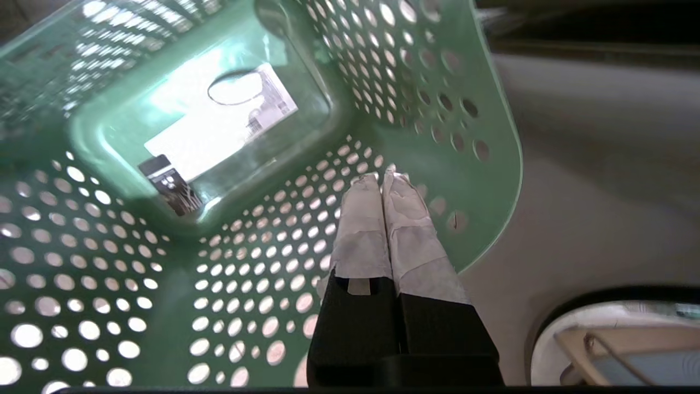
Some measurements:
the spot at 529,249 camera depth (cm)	31
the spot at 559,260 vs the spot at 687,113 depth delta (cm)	11
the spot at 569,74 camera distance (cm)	23
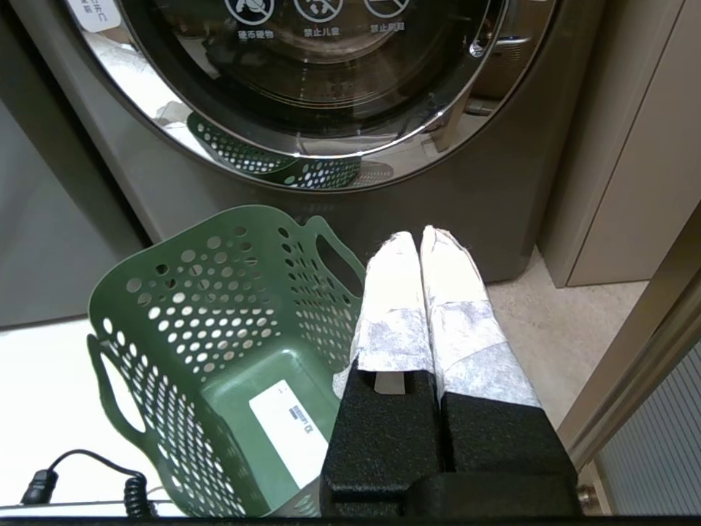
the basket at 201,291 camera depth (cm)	69
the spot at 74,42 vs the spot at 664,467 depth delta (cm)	9
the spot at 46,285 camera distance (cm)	84
